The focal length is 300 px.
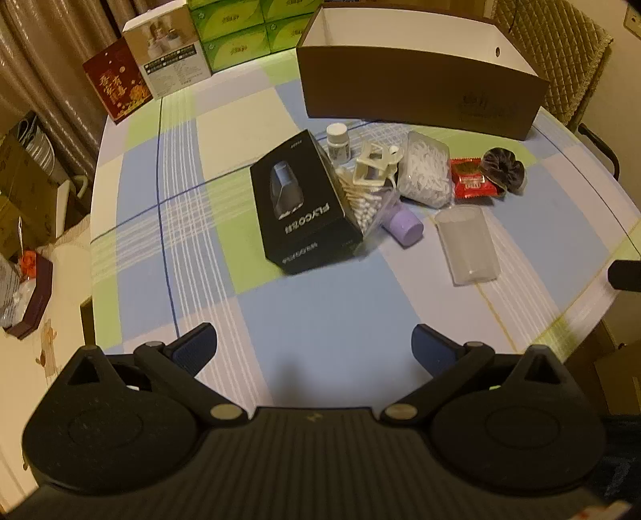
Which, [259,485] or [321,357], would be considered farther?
[321,357]

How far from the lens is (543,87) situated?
0.774 ft

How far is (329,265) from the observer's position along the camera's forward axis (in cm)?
29.3

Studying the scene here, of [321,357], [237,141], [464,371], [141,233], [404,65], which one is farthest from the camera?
[237,141]

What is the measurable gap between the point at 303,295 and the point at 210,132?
1.014 ft

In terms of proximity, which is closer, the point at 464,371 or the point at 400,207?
the point at 464,371

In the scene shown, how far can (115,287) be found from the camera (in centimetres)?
31.1

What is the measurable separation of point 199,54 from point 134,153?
0.24m

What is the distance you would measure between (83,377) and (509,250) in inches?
13.87

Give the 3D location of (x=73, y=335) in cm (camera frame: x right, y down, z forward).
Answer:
(-65.5, 22.1, 59.3)

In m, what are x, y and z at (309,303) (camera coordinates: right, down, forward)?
(-0.004, 0.046, 0.277)

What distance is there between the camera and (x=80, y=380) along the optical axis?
0.06 meters

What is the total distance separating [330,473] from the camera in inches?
1.67

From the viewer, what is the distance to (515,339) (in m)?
0.23

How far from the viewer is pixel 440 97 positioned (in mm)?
308

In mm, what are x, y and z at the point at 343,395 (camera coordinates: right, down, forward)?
(25, 119, 231)

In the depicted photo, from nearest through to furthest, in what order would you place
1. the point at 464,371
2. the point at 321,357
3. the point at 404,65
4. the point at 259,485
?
the point at 259,485 → the point at 464,371 → the point at 321,357 → the point at 404,65

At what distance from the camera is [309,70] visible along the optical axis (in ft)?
1.04

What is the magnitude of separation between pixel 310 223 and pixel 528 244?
0.24 metres

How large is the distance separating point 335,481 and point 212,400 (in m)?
0.04

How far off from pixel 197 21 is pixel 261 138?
30.5 centimetres

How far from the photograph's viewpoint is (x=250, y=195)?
0.35 m

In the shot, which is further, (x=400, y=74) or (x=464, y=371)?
(x=400, y=74)
